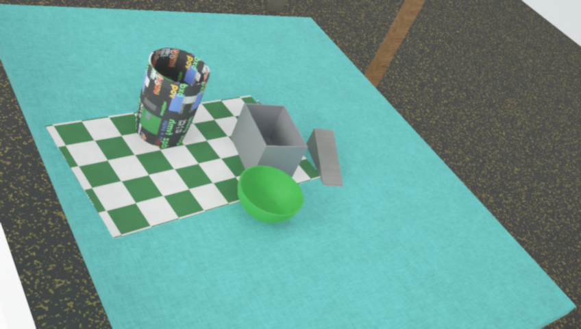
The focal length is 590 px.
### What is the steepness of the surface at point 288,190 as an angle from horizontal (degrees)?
66°

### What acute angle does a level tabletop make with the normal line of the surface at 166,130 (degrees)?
4°

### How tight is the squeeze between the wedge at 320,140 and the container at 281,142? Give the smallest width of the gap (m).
0.066 m

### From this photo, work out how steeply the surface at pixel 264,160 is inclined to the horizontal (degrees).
90°

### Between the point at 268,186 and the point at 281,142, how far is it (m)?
0.122 m

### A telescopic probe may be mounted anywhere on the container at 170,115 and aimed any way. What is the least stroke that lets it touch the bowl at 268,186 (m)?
0.129 m

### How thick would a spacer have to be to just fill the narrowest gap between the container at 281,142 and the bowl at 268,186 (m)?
0.012 m

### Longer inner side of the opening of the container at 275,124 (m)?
0.109 m

